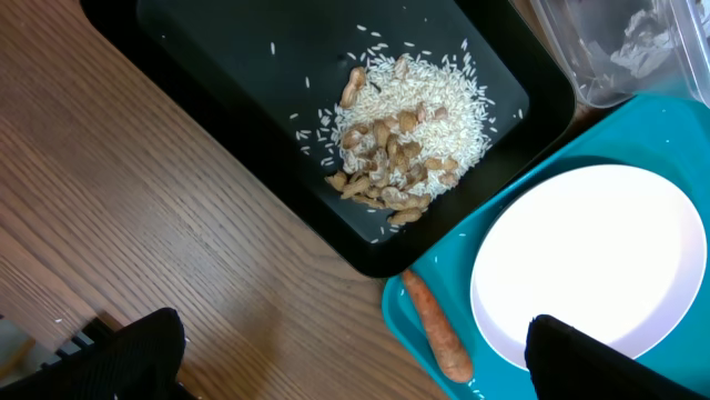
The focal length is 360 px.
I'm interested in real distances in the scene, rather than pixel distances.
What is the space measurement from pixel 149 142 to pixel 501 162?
263mm

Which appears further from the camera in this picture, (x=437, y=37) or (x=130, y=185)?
(x=130, y=185)

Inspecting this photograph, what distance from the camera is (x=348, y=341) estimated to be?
32.3cm

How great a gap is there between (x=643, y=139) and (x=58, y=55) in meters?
0.43

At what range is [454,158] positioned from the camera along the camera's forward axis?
0.27 m

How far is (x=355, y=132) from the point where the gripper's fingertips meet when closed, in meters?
0.18

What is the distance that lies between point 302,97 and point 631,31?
8.55 inches

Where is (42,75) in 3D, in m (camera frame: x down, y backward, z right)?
(-0.089, -0.253, -0.223)

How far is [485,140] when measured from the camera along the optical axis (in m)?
0.27

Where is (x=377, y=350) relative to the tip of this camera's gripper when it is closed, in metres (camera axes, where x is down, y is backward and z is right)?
(0.102, -0.231, 0.021)

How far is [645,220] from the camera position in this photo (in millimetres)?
288

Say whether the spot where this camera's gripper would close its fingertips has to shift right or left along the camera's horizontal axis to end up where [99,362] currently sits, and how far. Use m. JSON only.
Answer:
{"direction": "left", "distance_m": 0.046}

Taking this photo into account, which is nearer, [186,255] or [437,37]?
[437,37]

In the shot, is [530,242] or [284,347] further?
[284,347]

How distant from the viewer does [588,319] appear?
0.32 meters

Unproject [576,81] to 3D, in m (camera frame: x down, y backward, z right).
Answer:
(-0.086, -0.258, 0.159)

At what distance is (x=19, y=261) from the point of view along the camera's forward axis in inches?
11.56

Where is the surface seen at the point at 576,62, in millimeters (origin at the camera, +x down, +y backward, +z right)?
(-98, -254, 156)

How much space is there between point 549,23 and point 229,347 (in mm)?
362

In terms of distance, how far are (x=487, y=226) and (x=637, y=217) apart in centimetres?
12.1

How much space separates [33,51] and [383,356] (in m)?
0.36

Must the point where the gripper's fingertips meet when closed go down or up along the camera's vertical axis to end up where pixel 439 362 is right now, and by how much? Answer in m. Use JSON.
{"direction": "down", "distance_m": 0.102}

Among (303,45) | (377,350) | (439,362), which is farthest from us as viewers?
(377,350)

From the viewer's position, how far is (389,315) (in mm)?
296

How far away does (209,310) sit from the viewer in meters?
0.31

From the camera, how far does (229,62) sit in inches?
9.88

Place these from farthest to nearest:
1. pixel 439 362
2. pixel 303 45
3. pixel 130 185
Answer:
pixel 439 362 > pixel 130 185 > pixel 303 45
